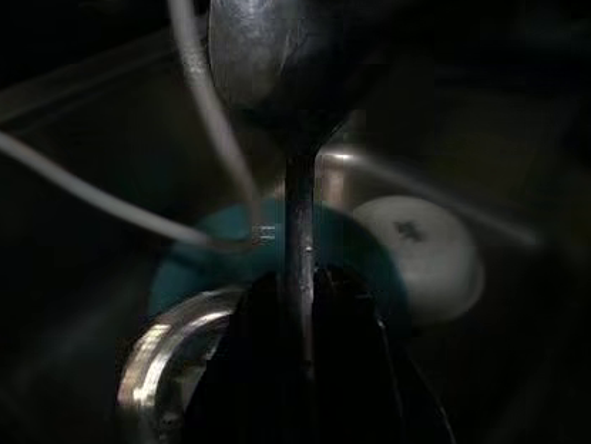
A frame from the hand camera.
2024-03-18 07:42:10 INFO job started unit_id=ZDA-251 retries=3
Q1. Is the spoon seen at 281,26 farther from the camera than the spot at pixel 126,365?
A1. No.

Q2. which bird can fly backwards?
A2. hummingbird

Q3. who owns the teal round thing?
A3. Can't tell who owns it from a photo.

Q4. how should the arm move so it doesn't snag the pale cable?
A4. slowly, keeping clear of the cable

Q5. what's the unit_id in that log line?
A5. The unit_id is ZDA-251.

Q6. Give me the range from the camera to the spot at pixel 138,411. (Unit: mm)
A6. Looking through the camera, the spot at pixel 138,411 is about 351 mm away.

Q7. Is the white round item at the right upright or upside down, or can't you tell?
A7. looks upside down

